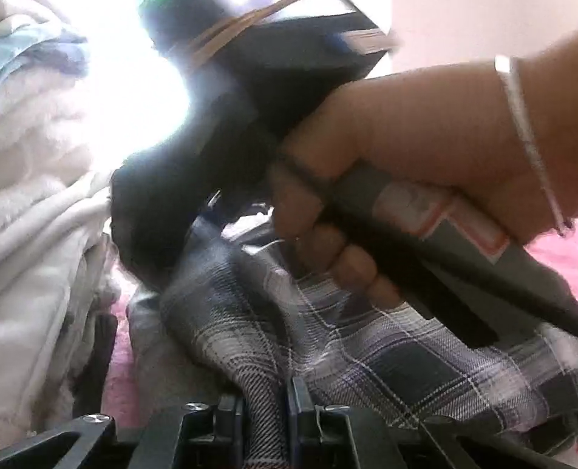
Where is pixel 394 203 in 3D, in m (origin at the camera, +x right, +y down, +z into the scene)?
(0.030, -0.009, 0.128)

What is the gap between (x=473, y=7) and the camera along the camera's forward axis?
64.15 inches

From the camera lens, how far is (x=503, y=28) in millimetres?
1675

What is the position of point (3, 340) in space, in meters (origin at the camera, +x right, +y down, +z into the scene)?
(-0.111, 0.039, 0.148)

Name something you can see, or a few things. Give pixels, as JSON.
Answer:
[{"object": "dark plaid garment", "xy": [393, 356]}]

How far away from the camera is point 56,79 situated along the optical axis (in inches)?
9.70

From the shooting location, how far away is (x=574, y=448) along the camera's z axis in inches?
7.33

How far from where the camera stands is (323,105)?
132 millimetres

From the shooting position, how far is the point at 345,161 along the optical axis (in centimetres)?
13.0

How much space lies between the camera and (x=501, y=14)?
1.660m

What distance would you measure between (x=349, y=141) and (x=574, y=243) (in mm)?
595

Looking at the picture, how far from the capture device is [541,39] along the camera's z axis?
5.514ft
